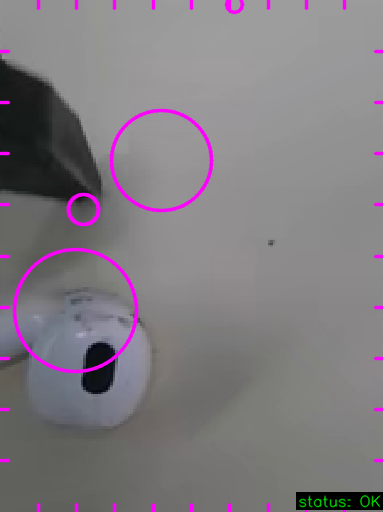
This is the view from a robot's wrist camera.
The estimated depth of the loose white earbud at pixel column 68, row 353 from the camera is 3.8 inches.
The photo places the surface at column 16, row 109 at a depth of 3.0 inches.
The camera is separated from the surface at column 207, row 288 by 4.0 inches.
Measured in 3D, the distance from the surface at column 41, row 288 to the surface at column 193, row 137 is 1.2 inches.
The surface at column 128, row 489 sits 4.0 inches from the camera.
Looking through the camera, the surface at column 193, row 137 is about 4.1 inches away.
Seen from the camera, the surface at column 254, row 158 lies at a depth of 4.0 inches.
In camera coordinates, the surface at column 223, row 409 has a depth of 3.9 inches.
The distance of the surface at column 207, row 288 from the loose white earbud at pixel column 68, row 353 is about 0.8 inches.
